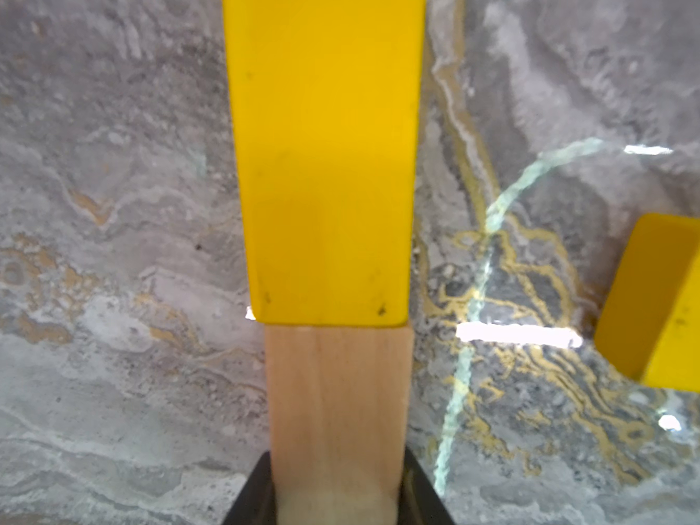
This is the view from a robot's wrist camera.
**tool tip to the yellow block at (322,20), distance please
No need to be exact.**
The yellow block at (322,20) is 4 in away.

